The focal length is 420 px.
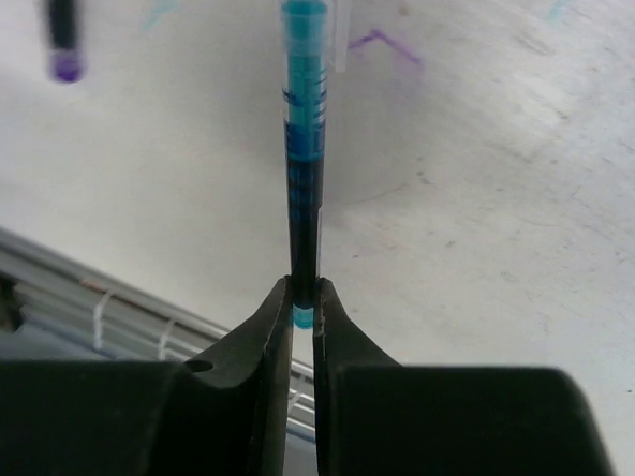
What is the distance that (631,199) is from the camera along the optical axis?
13.9cm

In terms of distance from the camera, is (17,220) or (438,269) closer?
(438,269)

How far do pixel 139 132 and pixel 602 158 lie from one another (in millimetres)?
169

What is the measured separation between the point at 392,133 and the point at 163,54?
0.08 meters

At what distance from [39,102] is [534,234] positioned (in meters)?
0.20

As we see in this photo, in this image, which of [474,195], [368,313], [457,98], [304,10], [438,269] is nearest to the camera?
[304,10]

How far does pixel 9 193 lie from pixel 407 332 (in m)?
0.22

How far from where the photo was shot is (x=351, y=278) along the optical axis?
0.20 metres

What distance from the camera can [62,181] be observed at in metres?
0.20

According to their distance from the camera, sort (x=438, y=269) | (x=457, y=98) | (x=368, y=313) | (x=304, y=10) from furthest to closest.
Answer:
(x=368, y=313) > (x=438, y=269) > (x=457, y=98) > (x=304, y=10)

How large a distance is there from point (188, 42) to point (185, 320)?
179 millimetres

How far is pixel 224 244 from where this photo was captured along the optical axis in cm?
20.6

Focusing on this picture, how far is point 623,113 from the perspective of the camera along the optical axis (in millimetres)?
121

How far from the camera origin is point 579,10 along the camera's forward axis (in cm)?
10.8

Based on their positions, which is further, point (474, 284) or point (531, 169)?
point (474, 284)

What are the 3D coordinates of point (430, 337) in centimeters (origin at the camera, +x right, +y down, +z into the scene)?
(5.8, 5.1, 21.5)

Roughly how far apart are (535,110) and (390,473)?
0.421ft

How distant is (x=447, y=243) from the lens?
0.17 m

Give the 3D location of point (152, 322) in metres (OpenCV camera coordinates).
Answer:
(-0.112, 0.057, 0.286)

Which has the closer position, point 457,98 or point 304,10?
point 304,10

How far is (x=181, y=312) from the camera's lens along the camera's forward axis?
0.26m

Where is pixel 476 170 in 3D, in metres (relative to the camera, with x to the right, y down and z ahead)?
(0.056, -0.023, 0.146)

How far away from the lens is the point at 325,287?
0.13m
